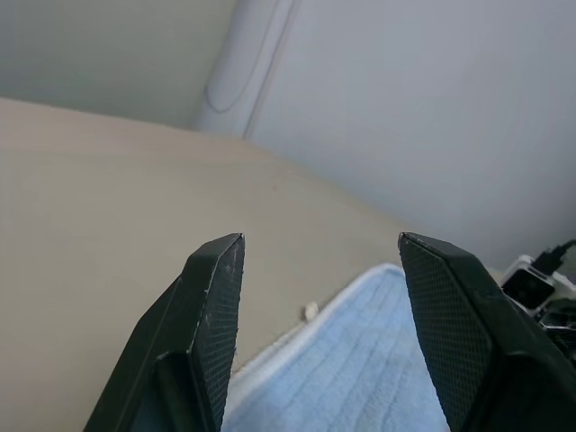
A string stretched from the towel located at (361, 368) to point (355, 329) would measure four centimetres.
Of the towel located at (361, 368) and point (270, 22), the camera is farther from point (270, 22).
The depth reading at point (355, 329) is twenty-six centimetres.
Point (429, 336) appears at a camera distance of eight centimetres.
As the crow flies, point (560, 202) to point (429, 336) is ninety-four centimetres.
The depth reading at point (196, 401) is six centimetres.
